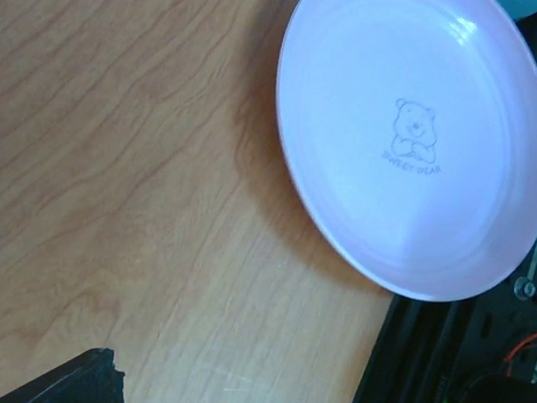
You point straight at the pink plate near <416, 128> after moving 5.1 centimeters to the right and 0.3 centimeters up.
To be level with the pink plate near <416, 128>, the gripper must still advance 20.1 centimeters.
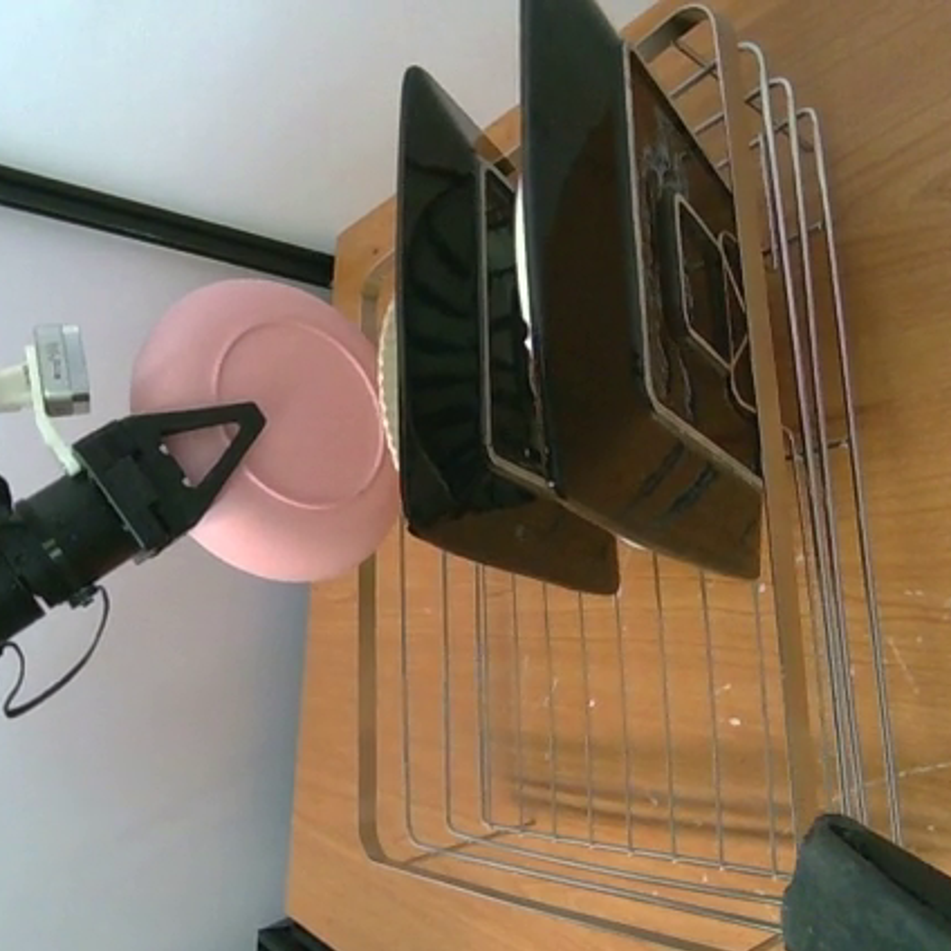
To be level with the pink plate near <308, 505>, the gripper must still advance 39.5 centimeters.
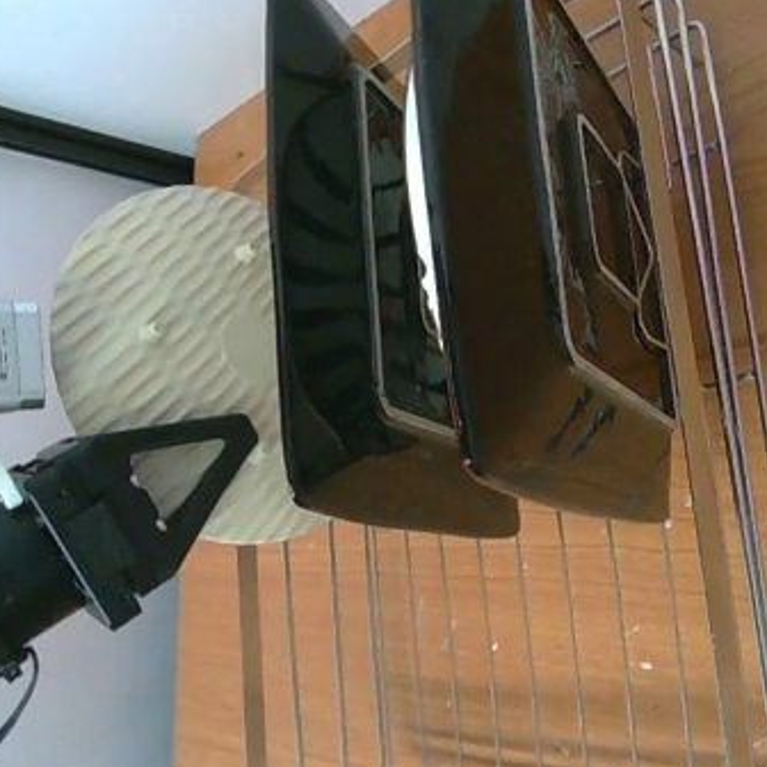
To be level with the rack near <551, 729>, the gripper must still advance 28.4 centimeters.
